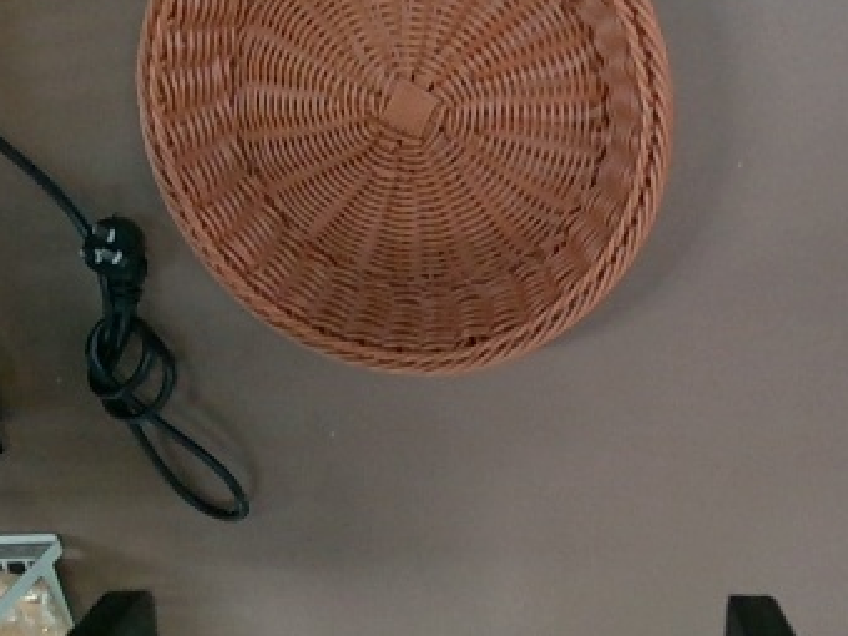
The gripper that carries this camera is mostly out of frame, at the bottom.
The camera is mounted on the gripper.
Q1. Gripper needs to go left or right to reach the empty basket at <407, 93>?
A1. left

Q2. Along the line the hand is pointing, how far ahead of the fingertips does the empty basket at <407, 93> lie, in mm?
A2. 403

Q3. Based on the wrist camera image, which vertical direction must the end effector shift to point directly at the empty basket at <407, 93>?
A3. up

